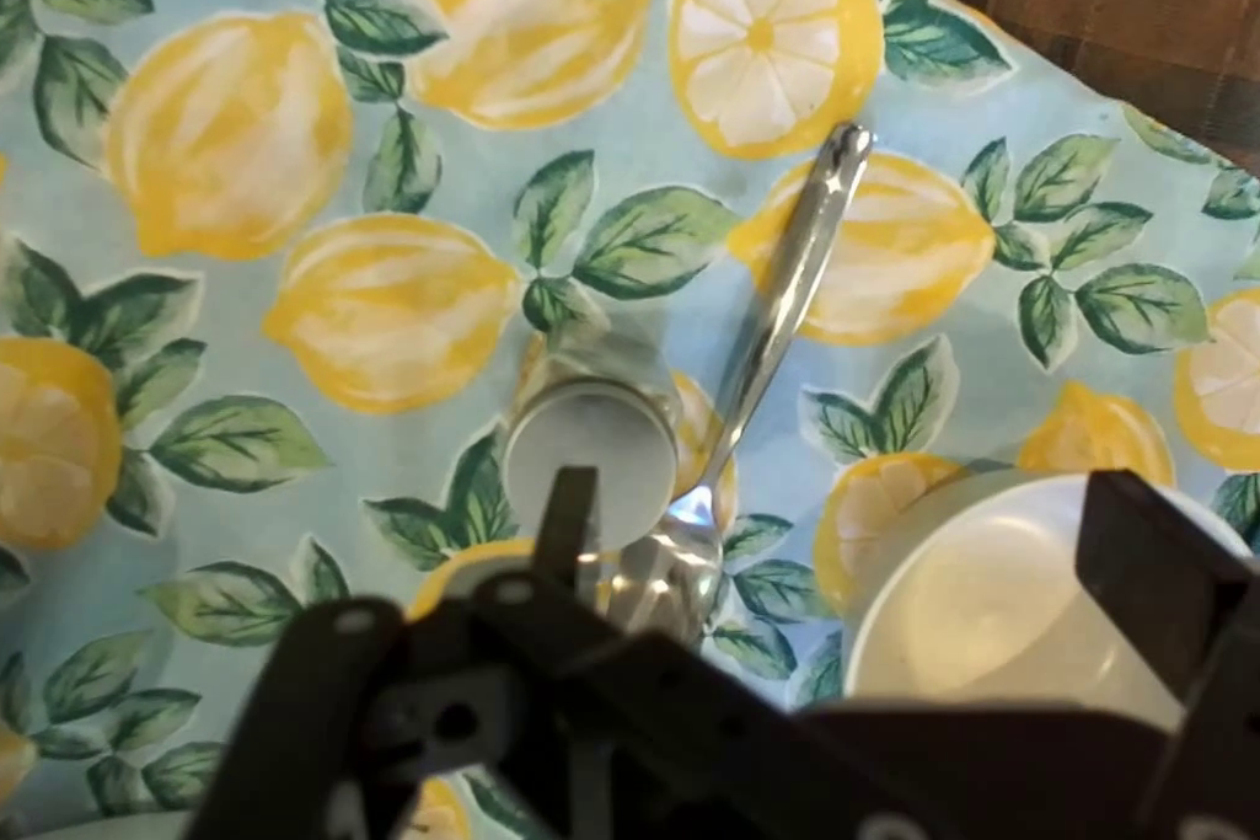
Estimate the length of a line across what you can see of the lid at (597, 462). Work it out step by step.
Actual size ≈ 4.2 cm
Endpoints: (508, 439), (674, 483)
Size in the image = sqrt((674 - 508)^2 + (483 - 439)^2) = 172 px
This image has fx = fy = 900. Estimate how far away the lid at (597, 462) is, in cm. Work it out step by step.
Distance = focal length * actual size / size in the image = 900 * 4.2 / 172 = 22.0 cm
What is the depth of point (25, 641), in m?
0.32
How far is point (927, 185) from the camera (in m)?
0.32
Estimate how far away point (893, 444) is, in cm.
33.4
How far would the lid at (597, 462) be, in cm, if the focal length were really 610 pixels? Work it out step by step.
Distance = focal length * actual size / size in the image = 610 * 4.2 / 172 = 14.9 cm
